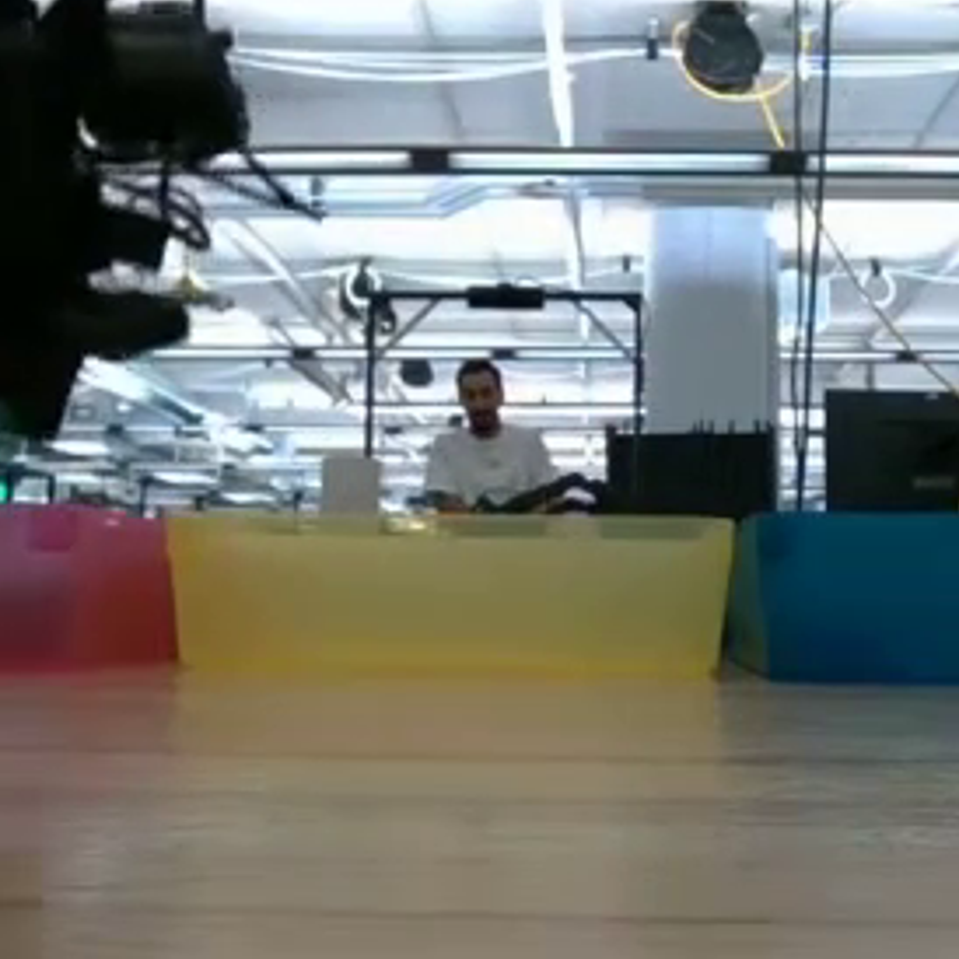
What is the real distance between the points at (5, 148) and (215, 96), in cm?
10.4
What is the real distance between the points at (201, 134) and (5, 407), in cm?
17.8
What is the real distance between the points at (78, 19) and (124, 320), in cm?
15.4
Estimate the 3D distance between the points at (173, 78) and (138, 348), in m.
0.138
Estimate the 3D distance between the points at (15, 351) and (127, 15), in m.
0.177
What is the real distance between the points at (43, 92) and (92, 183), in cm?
5.3
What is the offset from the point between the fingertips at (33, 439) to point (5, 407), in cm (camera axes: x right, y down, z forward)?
-0.8, -1.6, -1.4
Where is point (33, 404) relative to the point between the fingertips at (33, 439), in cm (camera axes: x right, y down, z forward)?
1.5, -1.7, -3.0
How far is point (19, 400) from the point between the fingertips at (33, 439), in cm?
3.8
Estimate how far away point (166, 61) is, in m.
0.562
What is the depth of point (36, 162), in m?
0.535
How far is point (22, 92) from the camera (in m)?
0.519
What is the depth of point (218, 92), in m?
0.580
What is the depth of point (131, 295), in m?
0.551
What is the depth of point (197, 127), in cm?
58.3
